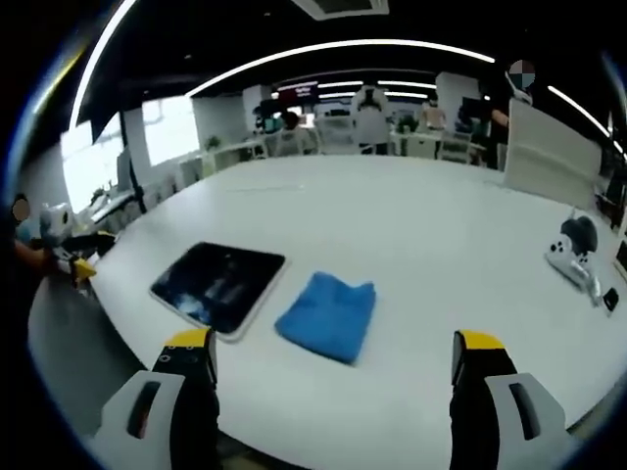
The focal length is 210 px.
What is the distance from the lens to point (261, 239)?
14.96 inches

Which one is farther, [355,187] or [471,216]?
[355,187]

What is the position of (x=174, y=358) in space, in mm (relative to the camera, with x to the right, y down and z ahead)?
(-69, 54, 64)

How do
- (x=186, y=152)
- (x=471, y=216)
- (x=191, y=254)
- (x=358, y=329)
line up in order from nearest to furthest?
(x=358, y=329)
(x=191, y=254)
(x=471, y=216)
(x=186, y=152)

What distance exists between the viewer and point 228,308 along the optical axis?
231mm

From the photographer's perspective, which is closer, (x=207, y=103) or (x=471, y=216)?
(x=471, y=216)

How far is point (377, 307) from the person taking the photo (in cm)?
22.8

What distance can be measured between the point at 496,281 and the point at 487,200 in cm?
39.5

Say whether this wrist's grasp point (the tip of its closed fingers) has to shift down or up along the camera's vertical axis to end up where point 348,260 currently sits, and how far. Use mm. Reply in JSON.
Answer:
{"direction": "up", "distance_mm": 25}

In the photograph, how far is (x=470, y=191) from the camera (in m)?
0.548

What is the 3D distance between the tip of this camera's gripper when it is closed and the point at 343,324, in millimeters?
81

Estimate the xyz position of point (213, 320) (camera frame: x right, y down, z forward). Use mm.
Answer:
(-140, 100, 215)

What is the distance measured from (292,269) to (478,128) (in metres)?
4.513

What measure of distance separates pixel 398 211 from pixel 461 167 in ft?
2.373

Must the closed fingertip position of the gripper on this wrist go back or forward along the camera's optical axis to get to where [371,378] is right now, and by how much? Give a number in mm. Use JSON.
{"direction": "forward", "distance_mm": 29}

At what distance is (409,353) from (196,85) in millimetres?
6220

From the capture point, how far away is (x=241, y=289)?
26.1cm

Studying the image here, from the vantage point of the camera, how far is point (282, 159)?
116.3 cm

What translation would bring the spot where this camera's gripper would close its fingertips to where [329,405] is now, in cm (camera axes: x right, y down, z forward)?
(-0.8, 8.8, 0.9)

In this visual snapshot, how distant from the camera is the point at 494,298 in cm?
20.5

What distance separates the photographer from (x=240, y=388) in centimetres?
15.0

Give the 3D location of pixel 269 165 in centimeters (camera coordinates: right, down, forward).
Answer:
(-29.2, -38.8, 100.3)

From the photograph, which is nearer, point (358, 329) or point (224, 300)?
point (358, 329)

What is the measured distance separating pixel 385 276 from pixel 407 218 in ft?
0.604

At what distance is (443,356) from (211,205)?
2.268 feet

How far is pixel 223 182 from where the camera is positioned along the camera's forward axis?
2.719 ft

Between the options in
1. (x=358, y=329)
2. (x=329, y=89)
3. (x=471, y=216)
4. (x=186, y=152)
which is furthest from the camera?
(x=329, y=89)
